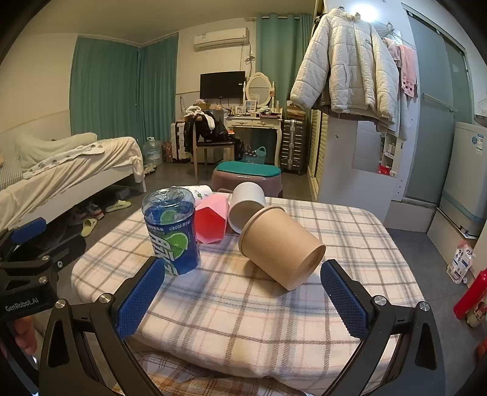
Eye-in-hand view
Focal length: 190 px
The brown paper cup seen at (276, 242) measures 0.072 meters across.
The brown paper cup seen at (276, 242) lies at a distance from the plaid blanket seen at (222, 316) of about 0.108 meters.
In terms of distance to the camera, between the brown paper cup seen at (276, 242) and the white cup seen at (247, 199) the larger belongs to the white cup.
